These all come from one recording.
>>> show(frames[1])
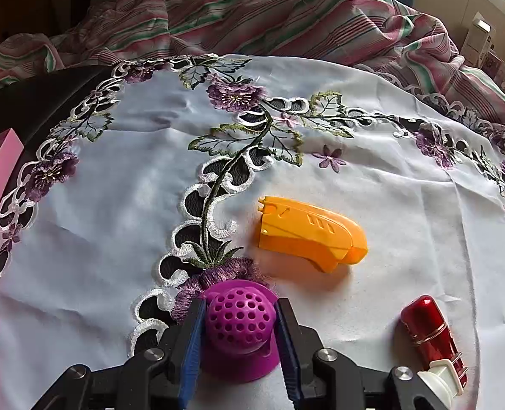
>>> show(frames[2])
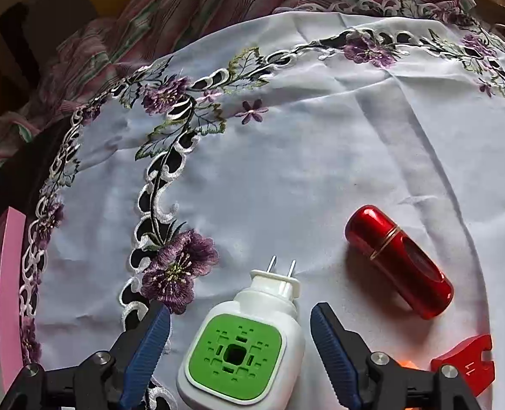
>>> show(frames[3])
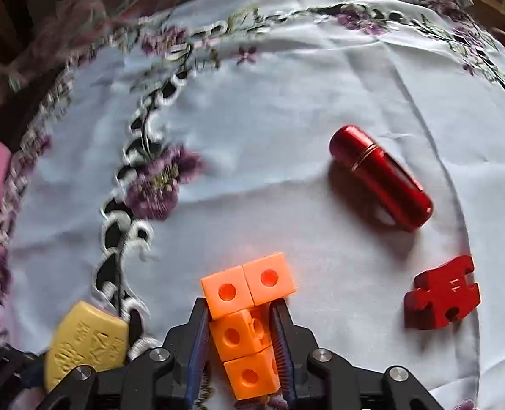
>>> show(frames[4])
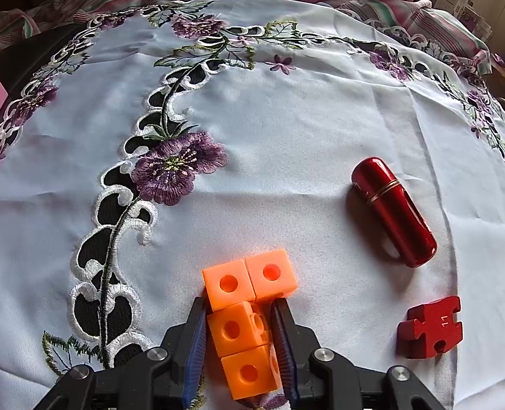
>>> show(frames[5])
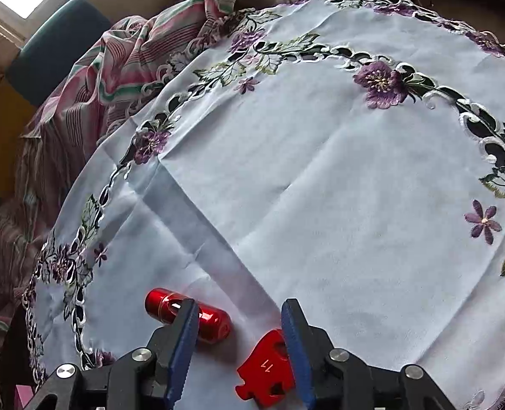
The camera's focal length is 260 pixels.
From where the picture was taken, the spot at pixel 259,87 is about 27.5 centimeters away.
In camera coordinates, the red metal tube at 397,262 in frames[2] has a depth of 11.7 centimeters.
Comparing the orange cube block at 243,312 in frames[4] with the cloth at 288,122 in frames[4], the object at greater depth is the cloth.
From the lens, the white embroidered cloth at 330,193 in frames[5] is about 18.1 centimeters away.
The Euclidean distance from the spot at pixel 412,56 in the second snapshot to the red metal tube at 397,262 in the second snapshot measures 24.8 centimeters.
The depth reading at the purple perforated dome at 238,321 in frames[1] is 9.6 centimeters.
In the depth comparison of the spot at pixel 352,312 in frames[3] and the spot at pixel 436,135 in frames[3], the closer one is the spot at pixel 352,312 in frames[3].
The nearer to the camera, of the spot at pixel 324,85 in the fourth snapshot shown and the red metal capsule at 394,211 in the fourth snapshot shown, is the red metal capsule at 394,211 in the fourth snapshot shown.
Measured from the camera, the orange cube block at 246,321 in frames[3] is 10.6 centimeters away.
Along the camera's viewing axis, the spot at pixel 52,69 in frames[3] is 34.2 centimeters out.
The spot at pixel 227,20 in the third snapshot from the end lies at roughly 26.4 centimeters from the camera.
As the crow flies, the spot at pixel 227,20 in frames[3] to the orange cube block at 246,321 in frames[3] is 32.6 centimeters.
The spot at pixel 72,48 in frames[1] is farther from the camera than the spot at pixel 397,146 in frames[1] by 25.2 centimeters.
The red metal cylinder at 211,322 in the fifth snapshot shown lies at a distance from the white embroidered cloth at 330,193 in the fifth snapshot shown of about 12.0 centimeters.
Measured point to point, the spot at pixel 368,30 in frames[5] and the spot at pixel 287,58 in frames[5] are 11.4 centimeters apart.
